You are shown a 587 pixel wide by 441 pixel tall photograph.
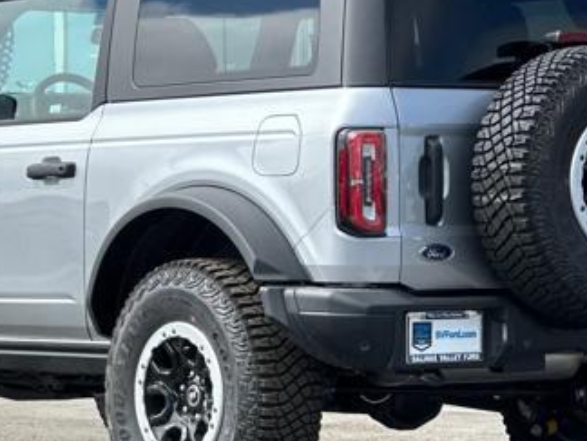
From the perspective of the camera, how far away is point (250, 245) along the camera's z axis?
8.22m

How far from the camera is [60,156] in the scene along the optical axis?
9134 millimetres

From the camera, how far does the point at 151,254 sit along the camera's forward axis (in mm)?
9000

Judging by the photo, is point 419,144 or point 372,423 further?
point 372,423

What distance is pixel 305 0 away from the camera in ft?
27.8

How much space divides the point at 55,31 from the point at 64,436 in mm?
2949

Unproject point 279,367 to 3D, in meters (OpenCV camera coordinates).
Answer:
(-0.04, 0.47, 8.16)

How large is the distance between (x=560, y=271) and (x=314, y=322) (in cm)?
79

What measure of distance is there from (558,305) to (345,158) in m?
0.83

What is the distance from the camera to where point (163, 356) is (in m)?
8.56

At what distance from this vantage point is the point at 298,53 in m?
8.40

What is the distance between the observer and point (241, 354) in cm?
816

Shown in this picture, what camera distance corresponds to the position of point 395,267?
319 inches

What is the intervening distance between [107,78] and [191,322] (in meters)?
1.13

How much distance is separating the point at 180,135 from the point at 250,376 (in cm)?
96

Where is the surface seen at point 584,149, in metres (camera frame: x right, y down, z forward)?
(0.92, -0.22, 8.09)

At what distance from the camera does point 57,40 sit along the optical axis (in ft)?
30.8

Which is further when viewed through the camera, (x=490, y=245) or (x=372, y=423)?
(x=372, y=423)

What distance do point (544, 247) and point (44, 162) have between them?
2074mm

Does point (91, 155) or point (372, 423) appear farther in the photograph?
point (372, 423)

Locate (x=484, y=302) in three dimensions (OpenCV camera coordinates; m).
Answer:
(0.61, 0.26, 8.16)
